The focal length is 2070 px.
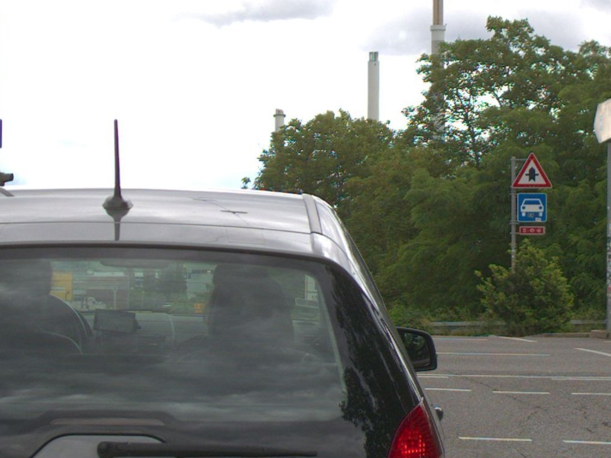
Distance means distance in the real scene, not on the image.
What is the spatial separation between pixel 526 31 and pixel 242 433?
70404 mm

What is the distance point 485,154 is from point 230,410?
222 feet

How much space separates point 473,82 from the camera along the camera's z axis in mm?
71050

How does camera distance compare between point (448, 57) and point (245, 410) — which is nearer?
point (245, 410)

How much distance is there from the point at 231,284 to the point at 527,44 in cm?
6946

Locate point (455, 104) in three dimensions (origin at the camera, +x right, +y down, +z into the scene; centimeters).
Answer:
(536, -445, 7425)

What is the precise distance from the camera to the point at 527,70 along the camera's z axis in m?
73.8

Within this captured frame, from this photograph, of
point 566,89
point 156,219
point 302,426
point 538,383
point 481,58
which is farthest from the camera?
point 481,58

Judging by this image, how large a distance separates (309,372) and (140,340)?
228 centimetres

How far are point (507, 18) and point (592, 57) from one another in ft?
11.9

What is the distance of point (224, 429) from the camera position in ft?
15.5

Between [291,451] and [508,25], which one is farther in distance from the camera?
[508,25]

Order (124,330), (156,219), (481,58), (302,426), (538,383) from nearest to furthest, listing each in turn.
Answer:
1. (302,426)
2. (156,219)
3. (124,330)
4. (538,383)
5. (481,58)

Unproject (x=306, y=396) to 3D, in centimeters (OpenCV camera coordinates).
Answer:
(0, 36, 450)

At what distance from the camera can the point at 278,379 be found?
4.52 metres

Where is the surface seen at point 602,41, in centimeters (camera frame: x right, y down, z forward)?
(854, -534, 5977)

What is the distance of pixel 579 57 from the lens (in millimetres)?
72547

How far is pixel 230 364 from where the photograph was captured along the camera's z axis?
14.4 feet

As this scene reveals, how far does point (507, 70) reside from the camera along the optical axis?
7294 cm

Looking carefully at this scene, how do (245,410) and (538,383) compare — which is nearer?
(245,410)

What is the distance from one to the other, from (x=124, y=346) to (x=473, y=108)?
6685cm

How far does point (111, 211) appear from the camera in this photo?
4.79m

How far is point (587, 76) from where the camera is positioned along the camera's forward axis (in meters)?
71.7
